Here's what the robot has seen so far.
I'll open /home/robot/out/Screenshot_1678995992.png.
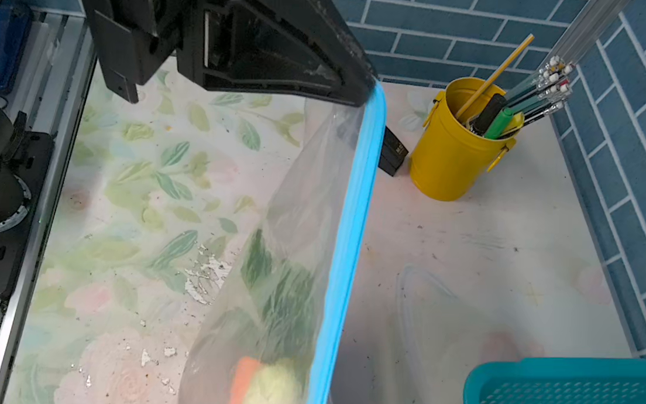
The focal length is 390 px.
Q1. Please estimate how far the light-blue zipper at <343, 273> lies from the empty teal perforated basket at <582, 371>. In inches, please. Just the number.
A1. 14.6

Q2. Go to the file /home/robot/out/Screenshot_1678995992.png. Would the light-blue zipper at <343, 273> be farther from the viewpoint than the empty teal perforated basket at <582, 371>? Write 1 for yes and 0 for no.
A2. 0

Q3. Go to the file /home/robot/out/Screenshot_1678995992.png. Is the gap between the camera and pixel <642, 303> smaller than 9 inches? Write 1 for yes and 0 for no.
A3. 0

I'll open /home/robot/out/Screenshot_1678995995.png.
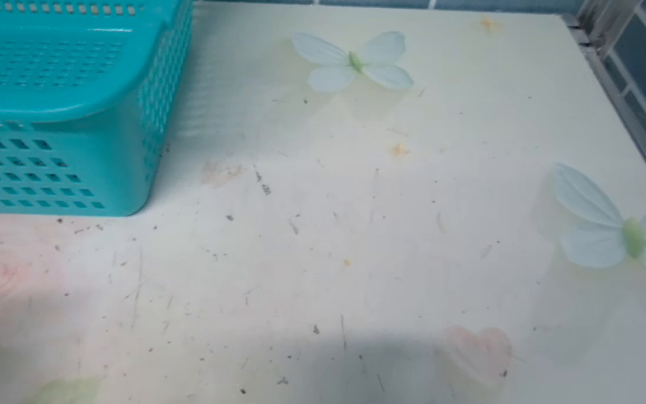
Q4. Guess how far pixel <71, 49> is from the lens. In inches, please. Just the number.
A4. 13.8

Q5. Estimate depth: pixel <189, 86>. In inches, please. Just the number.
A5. 13.0

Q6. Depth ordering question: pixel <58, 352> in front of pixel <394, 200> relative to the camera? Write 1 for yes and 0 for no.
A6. 1

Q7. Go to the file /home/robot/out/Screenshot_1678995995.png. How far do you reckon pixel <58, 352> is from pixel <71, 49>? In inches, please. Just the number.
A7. 10.4

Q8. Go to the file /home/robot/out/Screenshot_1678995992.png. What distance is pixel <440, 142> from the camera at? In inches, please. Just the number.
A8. 20.0

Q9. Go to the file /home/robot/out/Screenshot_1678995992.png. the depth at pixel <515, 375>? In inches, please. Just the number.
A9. 13.5

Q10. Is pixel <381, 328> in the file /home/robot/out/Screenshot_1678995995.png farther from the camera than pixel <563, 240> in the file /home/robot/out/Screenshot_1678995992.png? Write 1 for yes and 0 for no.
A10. 0

